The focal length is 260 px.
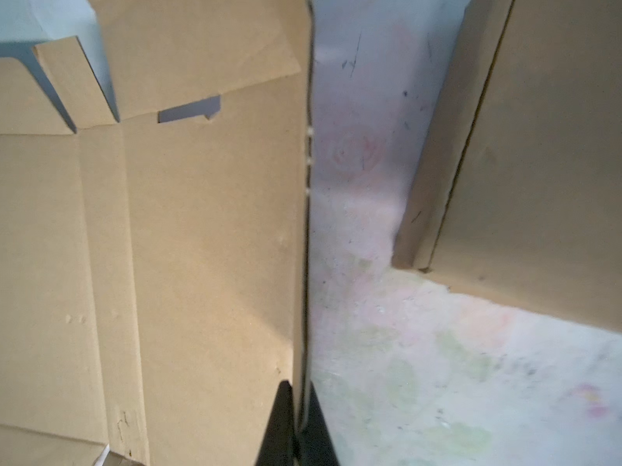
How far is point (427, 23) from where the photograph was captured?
0.193m

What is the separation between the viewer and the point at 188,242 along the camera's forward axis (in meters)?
0.140

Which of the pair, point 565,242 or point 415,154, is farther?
point 415,154

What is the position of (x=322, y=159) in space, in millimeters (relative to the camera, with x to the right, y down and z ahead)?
(8, -52, 202)

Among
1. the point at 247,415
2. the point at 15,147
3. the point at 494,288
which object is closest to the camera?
the point at 247,415

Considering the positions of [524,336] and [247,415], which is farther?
[524,336]

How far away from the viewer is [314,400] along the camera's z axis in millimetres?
81

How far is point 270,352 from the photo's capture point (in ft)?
0.392

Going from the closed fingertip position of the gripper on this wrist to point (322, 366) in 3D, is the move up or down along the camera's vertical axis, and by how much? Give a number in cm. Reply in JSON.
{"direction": "down", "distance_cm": 5.0}

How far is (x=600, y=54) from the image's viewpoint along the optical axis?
0.453ft

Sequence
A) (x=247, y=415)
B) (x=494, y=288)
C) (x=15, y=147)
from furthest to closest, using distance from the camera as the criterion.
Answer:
(x=15, y=147) → (x=494, y=288) → (x=247, y=415)

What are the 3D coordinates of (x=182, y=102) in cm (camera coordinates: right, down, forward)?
(-6.6, -6.2, 13.2)

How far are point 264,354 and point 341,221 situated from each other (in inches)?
4.48

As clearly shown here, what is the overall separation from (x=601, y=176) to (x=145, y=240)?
0.248 m

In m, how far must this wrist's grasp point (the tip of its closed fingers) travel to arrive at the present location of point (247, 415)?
0.057

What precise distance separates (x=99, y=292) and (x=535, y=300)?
0.274 meters

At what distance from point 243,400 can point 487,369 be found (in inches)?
7.34

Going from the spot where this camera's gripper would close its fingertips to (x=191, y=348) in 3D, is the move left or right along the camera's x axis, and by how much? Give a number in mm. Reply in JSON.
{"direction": "left", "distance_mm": 62}

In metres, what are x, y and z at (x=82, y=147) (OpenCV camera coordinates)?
(-0.153, -0.053, 0.168)

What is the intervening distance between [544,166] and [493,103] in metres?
0.040

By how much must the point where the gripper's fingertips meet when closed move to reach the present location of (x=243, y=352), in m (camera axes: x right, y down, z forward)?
(-0.026, 0.002, 0.036)

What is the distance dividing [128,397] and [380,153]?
246mm

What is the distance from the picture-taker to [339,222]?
206 mm

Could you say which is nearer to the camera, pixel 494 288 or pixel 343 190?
pixel 494 288

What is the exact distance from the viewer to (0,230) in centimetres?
19.5

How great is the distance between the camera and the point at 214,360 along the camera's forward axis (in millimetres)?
138

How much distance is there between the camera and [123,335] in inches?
6.74
